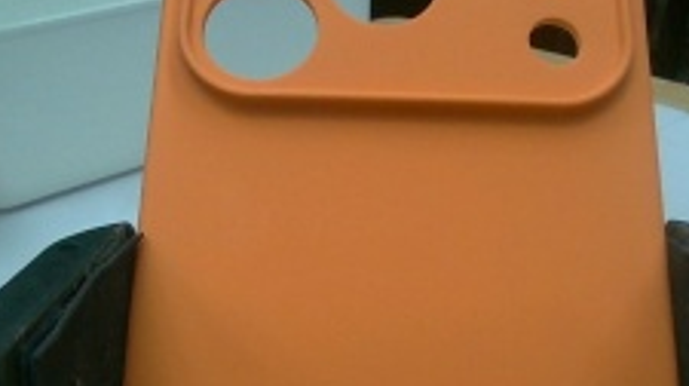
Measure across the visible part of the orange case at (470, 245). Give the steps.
Real size ≈ 6.6 cm
Edge pixels: (142, 245), (662, 245)
Size in pixels = 662 - 142 = 520 px
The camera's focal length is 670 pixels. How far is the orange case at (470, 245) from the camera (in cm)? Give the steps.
Distance = focal length · real size / size in pixels = 670 · 6.6 / 520 = 8.5 cm
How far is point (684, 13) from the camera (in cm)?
168.5
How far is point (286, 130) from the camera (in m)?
0.09
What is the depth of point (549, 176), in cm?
8.4
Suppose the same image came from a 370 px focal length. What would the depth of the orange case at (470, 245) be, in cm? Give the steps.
Distance = focal length · real size / size in pixels = 370 · 6.6 / 520 = 4.7 cm
